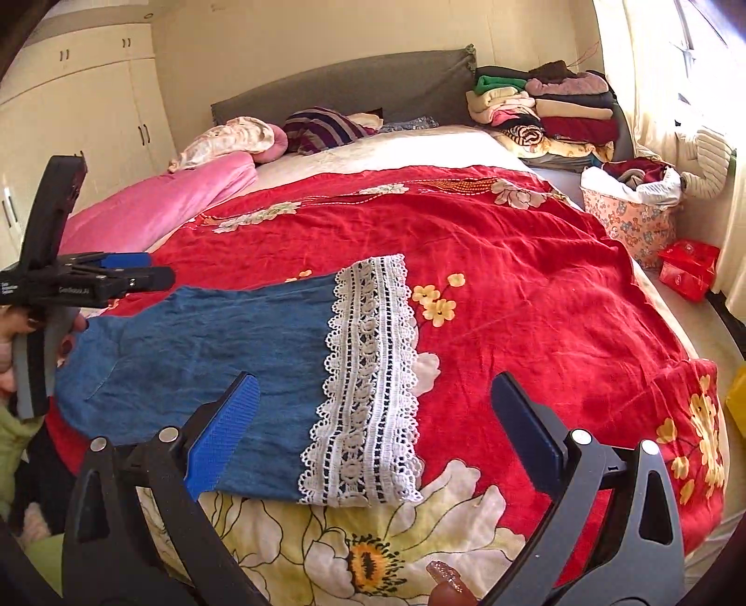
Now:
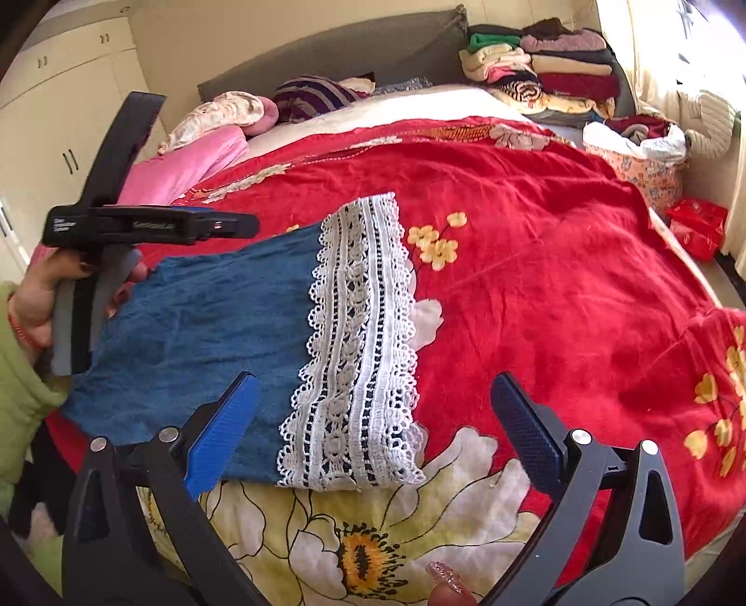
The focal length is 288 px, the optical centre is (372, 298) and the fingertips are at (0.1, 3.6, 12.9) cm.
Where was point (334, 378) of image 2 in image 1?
[348, 417]
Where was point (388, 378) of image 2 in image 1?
[395, 419]
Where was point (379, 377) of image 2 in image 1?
[388, 418]
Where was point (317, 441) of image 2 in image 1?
[335, 467]
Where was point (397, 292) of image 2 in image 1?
[402, 347]
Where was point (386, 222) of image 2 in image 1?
[395, 282]
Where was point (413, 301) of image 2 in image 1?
[416, 355]
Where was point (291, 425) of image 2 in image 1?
[311, 453]
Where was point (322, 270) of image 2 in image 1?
[337, 321]
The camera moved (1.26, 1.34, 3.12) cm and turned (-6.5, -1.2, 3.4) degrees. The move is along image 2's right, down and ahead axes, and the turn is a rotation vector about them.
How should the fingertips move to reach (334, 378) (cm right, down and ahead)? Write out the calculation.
Match in image 1: (348, 417)
Lens distortion: small
With the camera's turn undone = (348, 417) rotated by (6.5, 1.2, -3.4) degrees = (361, 381)
Disparity in x = 361 - 334 = 27 px
Pixels from centre = 361 - 372 = -11 px
Depth = (focal length × move right - pixels from centre × move ahead) / disparity = (288 × 1.26 - (-11) × 3.12) / 27 = (362.88 - (-34.32)) / 27 = 397.2 / 27 = 14.7 cm
Right of the camera ≈ -2.0 cm
Down from the camera ≈ 4.3 cm
Offset = (right, down, depth) - fingertips = (-2.0, 4.3, 14.7) - (0.1, 3.6, 12.9) = (-2.1, 0.7, 1.8) cm
Between the fingers? no
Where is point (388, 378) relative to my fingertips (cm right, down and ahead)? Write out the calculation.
Match in image 1: (395, 419)
Lens distortion: too large to triangulate
Estimated depth ≈ 12.7 cm
Right of the camera = (x - centre x) × depth / focal length = (388 - 372) × 12.7 / 288 = 0.7 cm
Down from the camera = (y - centre y) × depth / focal length = (378 - 298) × 12.7 / 288 = 3.5 cm
Offset = (right, down, depth) - fingertips = (0.7, 3.5, 12.7) - (0.1, 3.6, 12.9) = (0.6, -0.1, -0.2) cm
Between the fingers? yes
